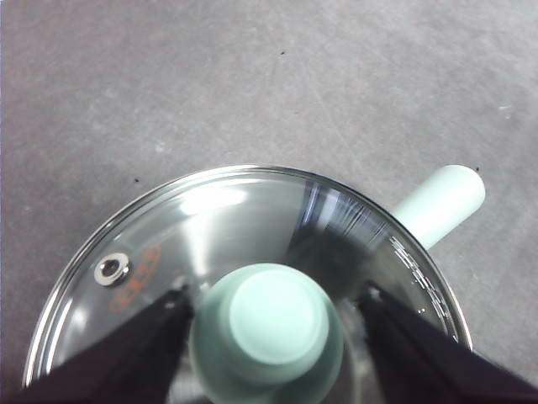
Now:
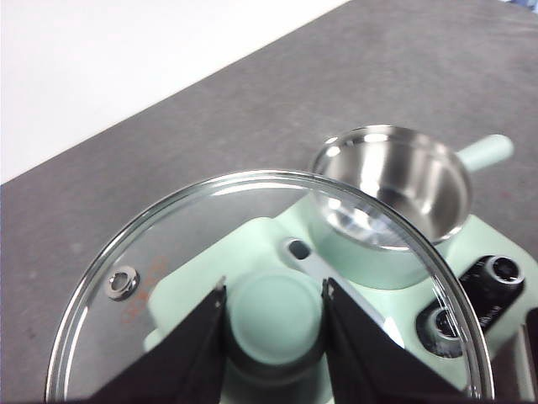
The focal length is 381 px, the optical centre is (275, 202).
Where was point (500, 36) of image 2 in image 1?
out of view
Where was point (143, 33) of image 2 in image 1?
out of view
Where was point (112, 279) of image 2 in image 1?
moved
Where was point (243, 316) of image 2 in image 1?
moved
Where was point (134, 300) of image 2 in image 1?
moved
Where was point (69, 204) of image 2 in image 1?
out of view
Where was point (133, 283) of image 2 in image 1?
moved
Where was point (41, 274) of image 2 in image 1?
out of view
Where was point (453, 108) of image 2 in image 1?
[351, 88]
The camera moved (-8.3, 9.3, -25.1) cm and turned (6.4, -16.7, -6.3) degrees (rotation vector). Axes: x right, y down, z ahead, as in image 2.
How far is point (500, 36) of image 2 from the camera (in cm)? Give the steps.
In image 1: out of view, so can't triangulate
Depth by eye ≈ 74.8 cm
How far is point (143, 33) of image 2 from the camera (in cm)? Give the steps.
In image 1: out of view, so can't triangulate
Depth by eye ≈ 60.1 cm
